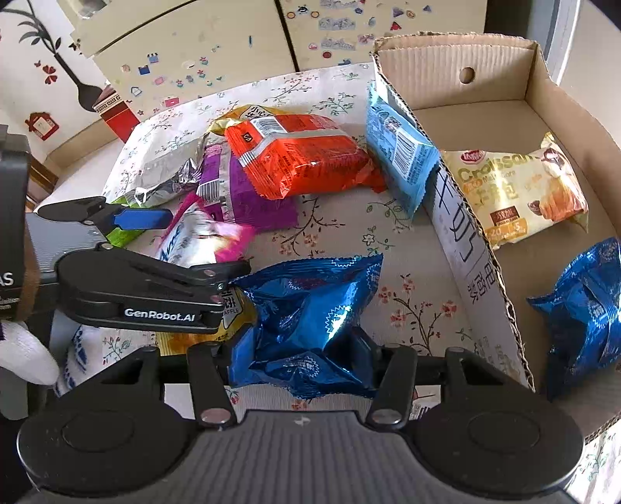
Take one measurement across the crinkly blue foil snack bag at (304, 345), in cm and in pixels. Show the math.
Physical size ≈ 7.0 cm
Endpoints: (301, 397), (309, 259)
Size in pixels = √((309 - 301)² + (397 - 259)²) = 138 px
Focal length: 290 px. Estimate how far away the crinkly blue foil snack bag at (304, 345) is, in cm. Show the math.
Depth = focal length · physical size / size in pixels = 290 · 7.0 / 138 = 14.7 cm
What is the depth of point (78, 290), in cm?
9.4
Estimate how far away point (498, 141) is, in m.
0.203
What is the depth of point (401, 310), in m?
0.179
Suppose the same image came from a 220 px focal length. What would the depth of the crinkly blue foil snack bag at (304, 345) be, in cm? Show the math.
Depth = focal length · physical size / size in pixels = 220 · 7.0 / 138 = 11.2 cm
